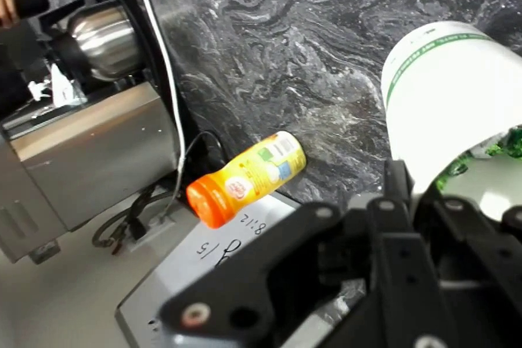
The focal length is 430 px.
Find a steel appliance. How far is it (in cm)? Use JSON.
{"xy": [92, 155], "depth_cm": 81.6}
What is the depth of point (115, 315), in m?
0.686
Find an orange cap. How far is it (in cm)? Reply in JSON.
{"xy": [211, 201], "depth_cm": 55.4}
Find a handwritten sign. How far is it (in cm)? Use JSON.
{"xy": [208, 255], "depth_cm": 71.7}
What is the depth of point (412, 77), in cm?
18.6
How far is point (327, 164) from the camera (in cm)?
61.1
